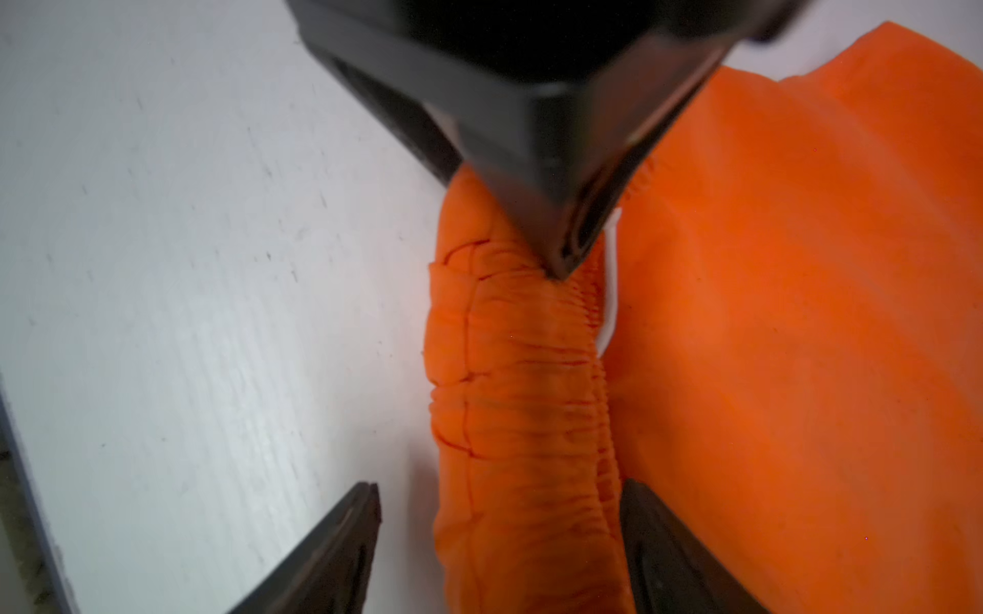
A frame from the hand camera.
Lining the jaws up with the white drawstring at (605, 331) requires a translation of four centimetres right and two centimetres up.
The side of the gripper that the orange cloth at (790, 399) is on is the right.
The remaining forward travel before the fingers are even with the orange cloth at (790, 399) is seven centimetres.
